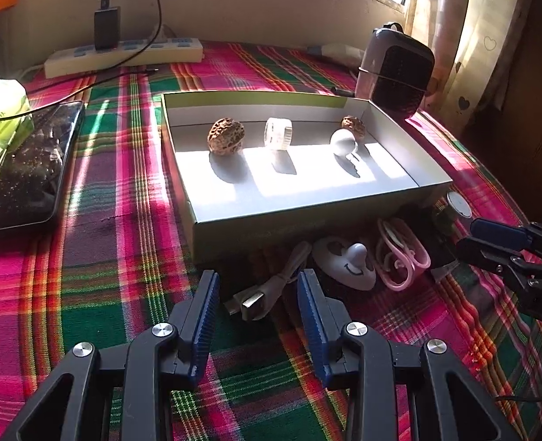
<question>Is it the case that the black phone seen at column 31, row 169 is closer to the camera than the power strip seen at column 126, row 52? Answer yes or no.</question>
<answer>Yes</answer>
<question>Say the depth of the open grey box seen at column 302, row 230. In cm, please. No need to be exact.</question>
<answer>The depth is 16 cm.</answer>
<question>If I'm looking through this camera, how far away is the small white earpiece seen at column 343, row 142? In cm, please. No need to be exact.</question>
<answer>That's 24 cm.</answer>
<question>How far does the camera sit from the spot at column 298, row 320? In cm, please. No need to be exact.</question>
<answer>I'd estimate 14 cm.</answer>
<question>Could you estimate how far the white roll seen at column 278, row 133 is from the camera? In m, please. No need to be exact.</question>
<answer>It's about 0.22 m away.</answer>
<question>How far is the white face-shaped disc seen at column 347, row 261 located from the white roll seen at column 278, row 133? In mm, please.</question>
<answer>Looks like 122 mm.</answer>
